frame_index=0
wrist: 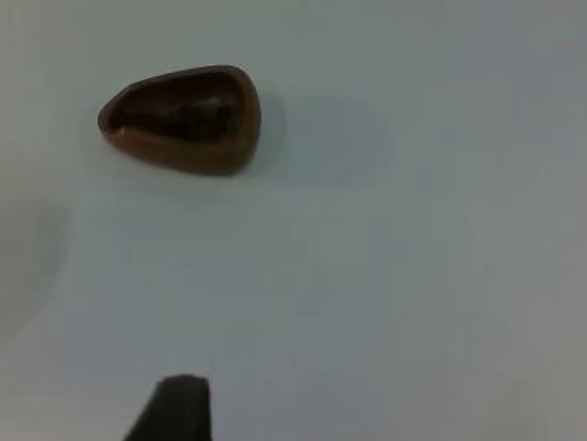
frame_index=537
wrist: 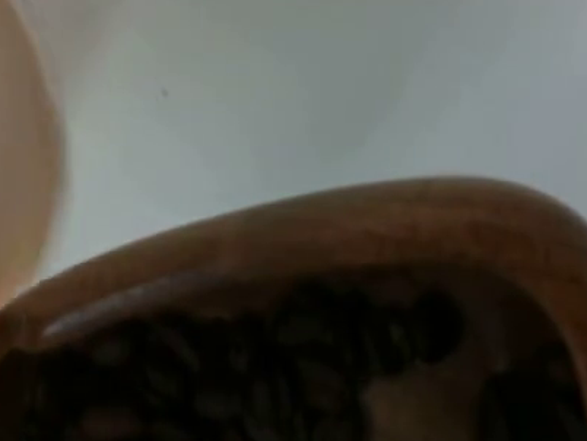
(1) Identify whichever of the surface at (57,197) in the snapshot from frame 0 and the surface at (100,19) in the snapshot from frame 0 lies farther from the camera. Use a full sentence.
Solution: For the surface at (57,197) in the snapshot from frame 0 versus the surface at (100,19) in the snapshot from frame 0, the deeper object is the surface at (100,19) in the snapshot from frame 0.
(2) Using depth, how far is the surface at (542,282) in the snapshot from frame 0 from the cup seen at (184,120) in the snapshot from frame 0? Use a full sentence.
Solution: The distance of the surface at (542,282) in the snapshot from frame 0 from the cup seen at (184,120) in the snapshot from frame 0 is about 8.6 inches.
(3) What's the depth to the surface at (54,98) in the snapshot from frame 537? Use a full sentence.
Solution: From where the picture was taken, the surface at (54,98) in the snapshot from frame 537 is about 13.0 inches away.
